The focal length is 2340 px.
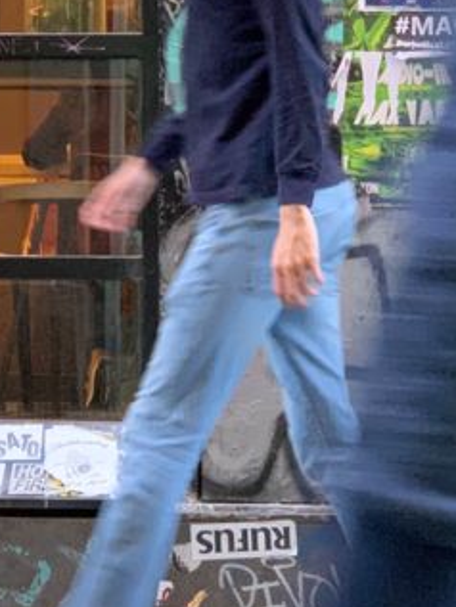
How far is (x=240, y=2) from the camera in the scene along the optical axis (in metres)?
4.73

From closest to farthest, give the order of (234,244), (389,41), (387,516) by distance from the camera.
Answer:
(387,516) < (234,244) < (389,41)

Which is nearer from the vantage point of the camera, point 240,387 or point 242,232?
point 242,232

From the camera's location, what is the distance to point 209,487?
625 centimetres

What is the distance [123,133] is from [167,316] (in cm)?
171

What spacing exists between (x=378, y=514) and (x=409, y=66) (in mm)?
4773

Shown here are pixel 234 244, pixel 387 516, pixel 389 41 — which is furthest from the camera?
pixel 389 41

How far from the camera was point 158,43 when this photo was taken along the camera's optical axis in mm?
6285

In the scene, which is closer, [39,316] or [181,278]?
[181,278]

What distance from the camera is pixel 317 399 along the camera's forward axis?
4.90 m

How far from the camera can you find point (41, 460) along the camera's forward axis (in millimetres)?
6322

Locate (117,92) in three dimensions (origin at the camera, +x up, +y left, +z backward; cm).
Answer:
(57, 30, -636)

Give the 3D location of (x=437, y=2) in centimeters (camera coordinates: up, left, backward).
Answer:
(79, -55, -619)

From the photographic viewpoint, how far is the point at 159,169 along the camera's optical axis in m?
4.98

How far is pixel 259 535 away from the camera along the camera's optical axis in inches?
245

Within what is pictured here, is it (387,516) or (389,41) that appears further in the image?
(389,41)

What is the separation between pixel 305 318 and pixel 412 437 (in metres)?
3.35

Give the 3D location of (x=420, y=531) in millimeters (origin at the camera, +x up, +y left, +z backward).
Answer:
(-141, -119, -1456)

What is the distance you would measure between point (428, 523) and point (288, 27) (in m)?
3.22

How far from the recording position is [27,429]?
6367mm

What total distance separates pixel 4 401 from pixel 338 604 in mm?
4931

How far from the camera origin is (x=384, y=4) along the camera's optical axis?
243 inches

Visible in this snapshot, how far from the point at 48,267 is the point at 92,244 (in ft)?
0.45
